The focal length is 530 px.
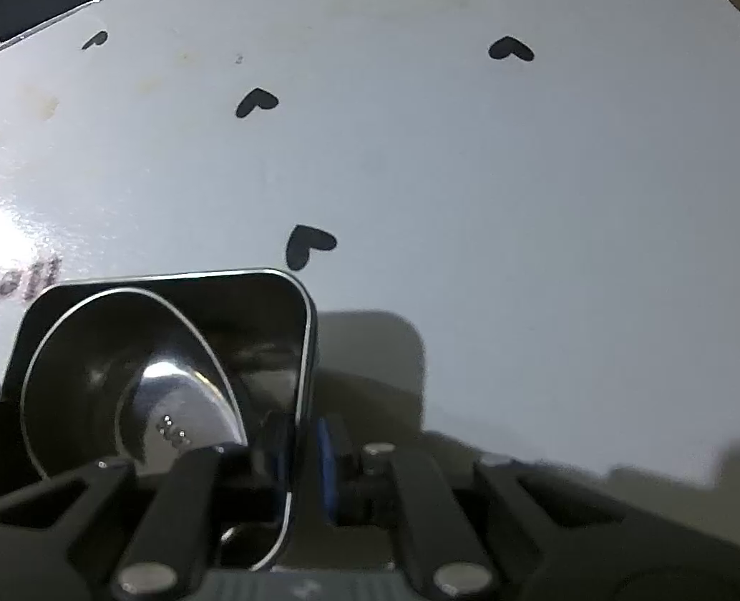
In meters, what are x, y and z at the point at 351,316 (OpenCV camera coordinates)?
(-0.007, 0.006, 0.204)

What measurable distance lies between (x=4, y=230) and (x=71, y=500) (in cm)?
27.6

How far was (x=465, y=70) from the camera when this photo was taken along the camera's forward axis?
260 millimetres

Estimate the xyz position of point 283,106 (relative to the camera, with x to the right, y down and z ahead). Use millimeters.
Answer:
(-44, -103, 267)

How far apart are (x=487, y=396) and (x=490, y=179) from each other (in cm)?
9.6

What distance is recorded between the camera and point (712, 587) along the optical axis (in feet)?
0.150

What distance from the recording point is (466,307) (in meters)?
0.199

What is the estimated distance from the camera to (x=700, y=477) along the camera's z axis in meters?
0.154

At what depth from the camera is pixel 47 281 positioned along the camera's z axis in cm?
24.0

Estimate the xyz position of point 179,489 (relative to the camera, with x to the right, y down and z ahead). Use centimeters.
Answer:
(-2.7, 2.8, 7.1)

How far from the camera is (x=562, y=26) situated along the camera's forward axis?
267mm

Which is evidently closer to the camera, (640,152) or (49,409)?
(49,409)

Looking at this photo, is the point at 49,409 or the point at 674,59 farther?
the point at 674,59

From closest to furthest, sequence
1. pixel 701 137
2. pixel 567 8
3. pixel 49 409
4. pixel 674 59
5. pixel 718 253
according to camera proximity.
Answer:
pixel 49 409
pixel 718 253
pixel 701 137
pixel 674 59
pixel 567 8

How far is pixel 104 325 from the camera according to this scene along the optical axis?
165 millimetres

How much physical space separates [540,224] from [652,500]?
0.116 metres

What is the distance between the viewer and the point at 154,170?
0.261m

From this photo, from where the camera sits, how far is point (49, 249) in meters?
0.250

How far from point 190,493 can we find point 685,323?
18.6 cm

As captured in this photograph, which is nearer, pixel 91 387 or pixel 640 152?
pixel 91 387

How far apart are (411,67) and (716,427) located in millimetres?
225

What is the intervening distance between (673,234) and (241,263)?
0.187 m

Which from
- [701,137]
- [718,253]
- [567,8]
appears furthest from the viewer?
[567,8]
